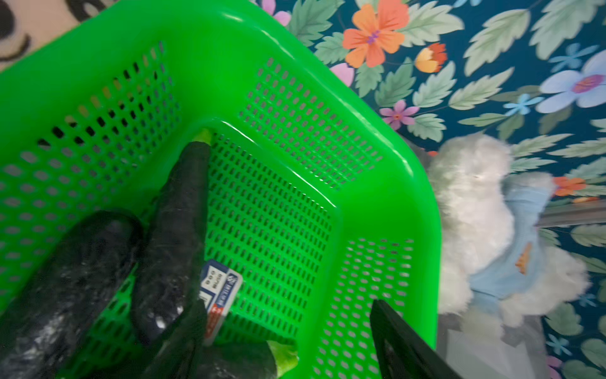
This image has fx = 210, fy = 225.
After giving the photo a quarter turn to the left, is the gripper above or below the eggplant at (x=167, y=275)?
Above.
A gripper heading camera-right to come level with the eggplant halts here. Which error is this, overshot or stopped short?
Overshot.
